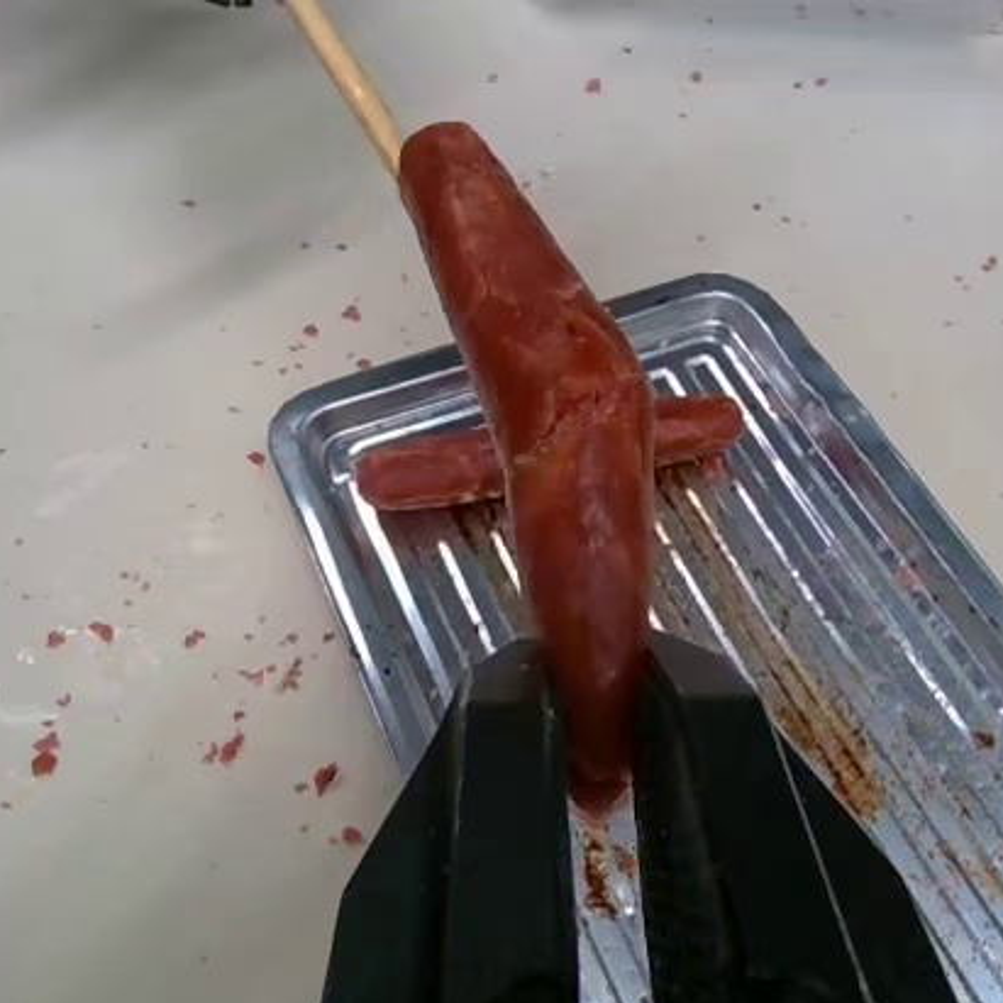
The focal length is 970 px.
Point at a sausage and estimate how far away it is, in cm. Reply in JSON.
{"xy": [560, 377], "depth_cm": 10.2}
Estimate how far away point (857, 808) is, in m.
0.190
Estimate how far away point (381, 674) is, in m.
0.200
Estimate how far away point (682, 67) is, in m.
0.311
